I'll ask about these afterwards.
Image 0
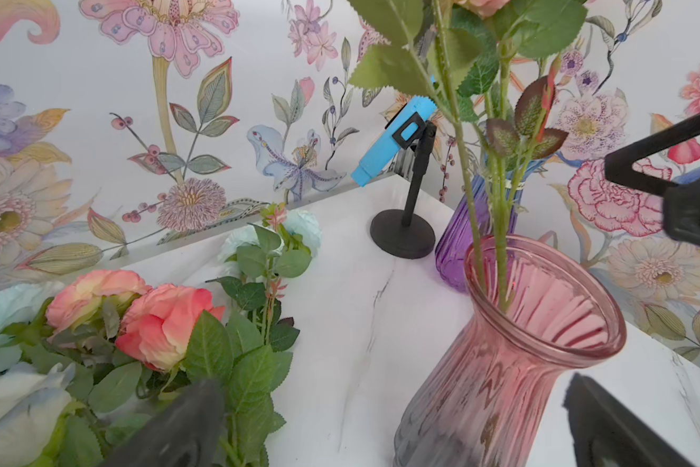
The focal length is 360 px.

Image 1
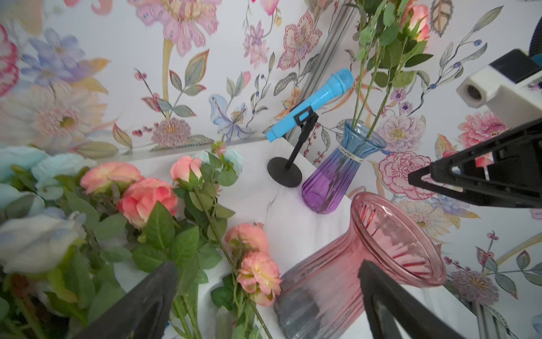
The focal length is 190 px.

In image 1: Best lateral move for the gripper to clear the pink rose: right.
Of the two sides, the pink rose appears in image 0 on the left.
